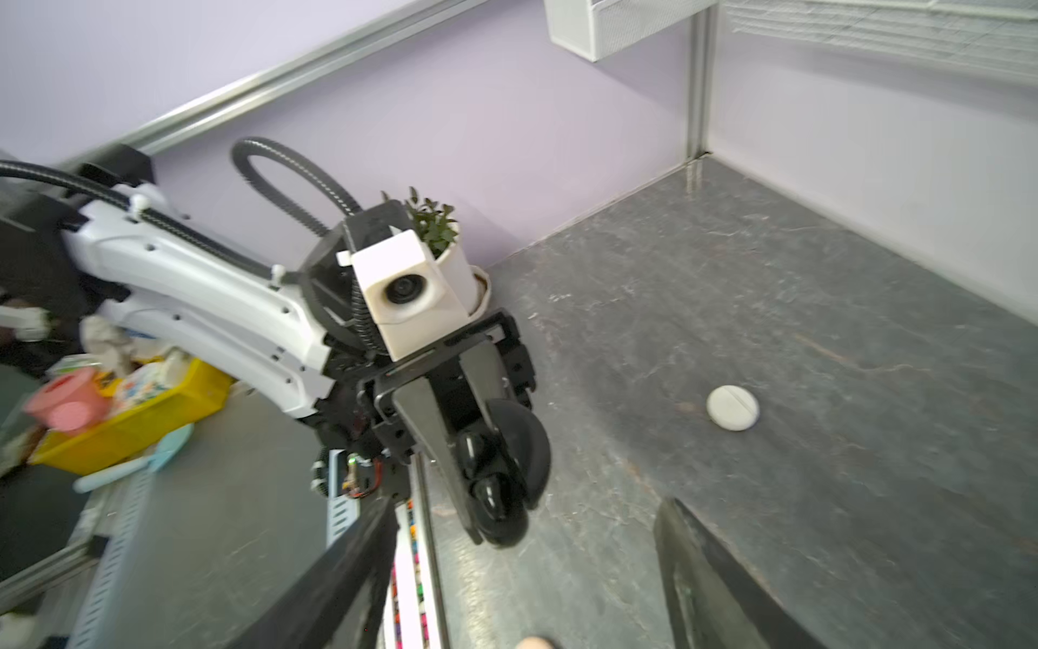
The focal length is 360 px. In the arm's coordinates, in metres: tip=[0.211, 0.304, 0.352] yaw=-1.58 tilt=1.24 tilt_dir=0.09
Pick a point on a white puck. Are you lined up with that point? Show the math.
White puck: pixel (733, 407)
Spot straight below the gripper: (623, 631)
Offset right in the picture ≈ 0.159 m
Offset up in the picture ≈ 0.179 m
Picture right, in the arm's axes = (cos(yaw), sin(yaw)) = (cos(-1.58), sin(-1.58)) = (-0.009, -1.000)
Picture up, in the arm's axes = (-sin(yaw), cos(yaw)) = (1.000, -0.009)
Move = offset right * picture right + offset up * picture up = 0.159 * (-0.009, -1.000) + 0.179 * (1.000, -0.009) = (0.178, -0.161) m
New position = tip + move = (0.211, 0.304) + (0.178, -0.161) = (0.389, 0.143) m
Length of the move = sqrt(0.178^2 + (-0.161)^2) = 0.240 m
Lined up (within 0.02 m)? 0.240 >= 0.02, so no
